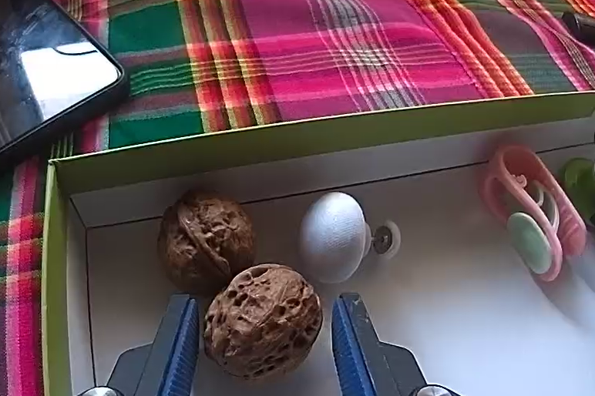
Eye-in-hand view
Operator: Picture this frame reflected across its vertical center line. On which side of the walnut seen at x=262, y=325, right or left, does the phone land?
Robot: right
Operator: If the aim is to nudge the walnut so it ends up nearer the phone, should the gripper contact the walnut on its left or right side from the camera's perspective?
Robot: right
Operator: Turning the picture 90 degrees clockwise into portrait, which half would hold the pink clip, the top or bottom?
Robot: bottom
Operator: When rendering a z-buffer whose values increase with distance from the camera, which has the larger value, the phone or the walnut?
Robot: the phone
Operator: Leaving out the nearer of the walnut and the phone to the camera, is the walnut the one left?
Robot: no
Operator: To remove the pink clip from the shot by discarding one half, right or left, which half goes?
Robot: right
